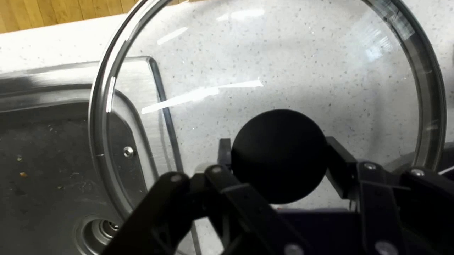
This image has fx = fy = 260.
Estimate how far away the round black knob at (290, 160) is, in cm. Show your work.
Physical span ≈ 5.4 cm
Edges: (243, 126), (319, 182)
Span in pixels = √((319 − 243)² + (182 − 126)²) = 94 px
Depth = focal length × physical span / span in pixels = 260 × 5.4 / 94 = 14.9 cm
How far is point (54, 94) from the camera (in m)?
0.28
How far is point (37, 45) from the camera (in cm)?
26.7
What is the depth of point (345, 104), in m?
0.27
